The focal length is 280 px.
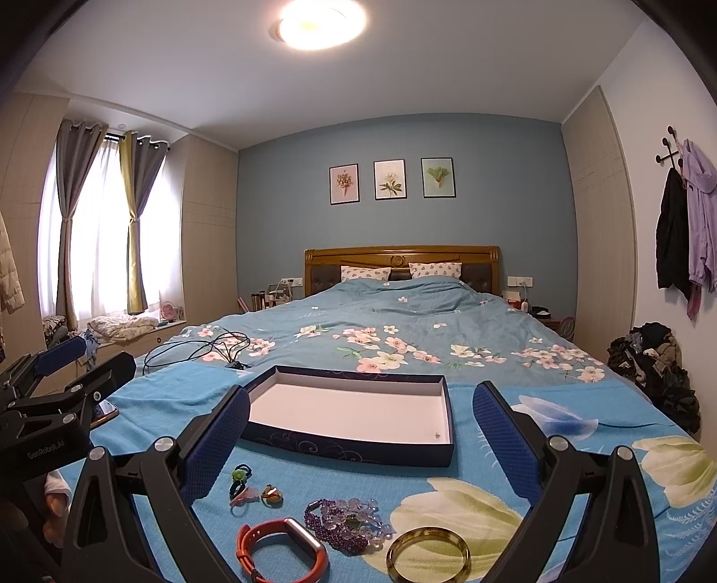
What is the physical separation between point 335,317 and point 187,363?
709 mm

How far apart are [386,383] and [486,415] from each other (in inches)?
13.67

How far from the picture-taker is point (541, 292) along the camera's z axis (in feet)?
7.007

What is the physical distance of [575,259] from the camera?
1.973 meters

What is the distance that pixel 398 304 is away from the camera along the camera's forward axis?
5.576 feet

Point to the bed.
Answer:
[403,322]

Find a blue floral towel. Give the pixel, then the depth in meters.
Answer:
(314, 484), 0.231 meters

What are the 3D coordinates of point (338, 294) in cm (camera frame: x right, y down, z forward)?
(-16.2, -11.8, 204.4)

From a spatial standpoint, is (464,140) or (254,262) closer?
(464,140)

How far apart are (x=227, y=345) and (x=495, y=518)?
42.24 inches

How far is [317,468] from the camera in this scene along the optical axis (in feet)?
0.839

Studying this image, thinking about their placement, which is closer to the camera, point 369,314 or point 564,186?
point 369,314

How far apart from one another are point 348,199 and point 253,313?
1.549 metres

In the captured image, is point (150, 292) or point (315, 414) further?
point (150, 292)

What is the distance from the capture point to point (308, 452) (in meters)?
0.277

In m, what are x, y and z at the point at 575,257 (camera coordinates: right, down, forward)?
(2.022, -0.499, 1.971)

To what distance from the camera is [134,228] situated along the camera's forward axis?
1821 mm

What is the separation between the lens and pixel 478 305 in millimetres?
1763

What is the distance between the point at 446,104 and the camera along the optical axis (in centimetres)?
192.3
